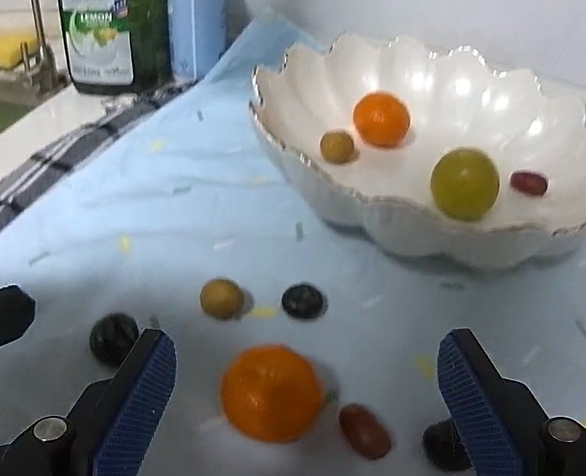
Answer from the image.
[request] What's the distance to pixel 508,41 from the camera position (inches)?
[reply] Somewhere near 16.0 inches.
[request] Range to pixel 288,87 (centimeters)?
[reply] The depth is 36.8 centimeters.
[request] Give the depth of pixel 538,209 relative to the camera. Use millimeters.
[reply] Close to 321 millimeters.
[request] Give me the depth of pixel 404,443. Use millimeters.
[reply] The depth is 200 millimeters.
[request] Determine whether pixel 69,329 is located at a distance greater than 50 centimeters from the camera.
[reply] No
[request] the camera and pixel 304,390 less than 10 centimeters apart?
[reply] No
